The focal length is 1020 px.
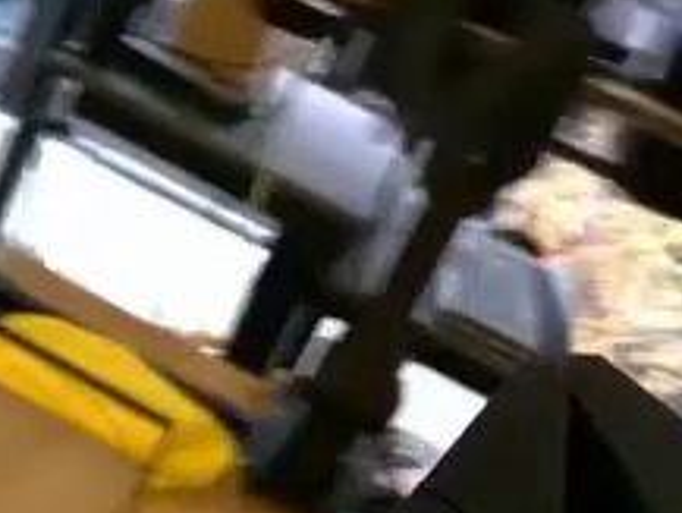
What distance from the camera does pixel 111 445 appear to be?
61.8 cm

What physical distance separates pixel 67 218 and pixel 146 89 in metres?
1.800

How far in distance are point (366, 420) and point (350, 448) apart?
0.036 m

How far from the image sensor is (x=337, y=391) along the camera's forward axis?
0.878 m

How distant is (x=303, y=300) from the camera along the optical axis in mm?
1283

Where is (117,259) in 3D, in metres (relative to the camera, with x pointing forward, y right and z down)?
(2.956, -0.619, 0.006)

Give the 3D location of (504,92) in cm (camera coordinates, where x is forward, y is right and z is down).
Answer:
(35.1, 5.8, -5.7)

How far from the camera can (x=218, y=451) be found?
880mm

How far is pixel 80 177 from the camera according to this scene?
3175 millimetres

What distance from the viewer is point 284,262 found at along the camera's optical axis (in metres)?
1.276

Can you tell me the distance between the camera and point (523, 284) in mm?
1536

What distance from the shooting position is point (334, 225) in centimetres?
125.2

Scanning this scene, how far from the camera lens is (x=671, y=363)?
3.399m

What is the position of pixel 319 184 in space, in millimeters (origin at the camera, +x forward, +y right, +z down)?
(1269, -24, -90)

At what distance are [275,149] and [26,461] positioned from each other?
78.0cm
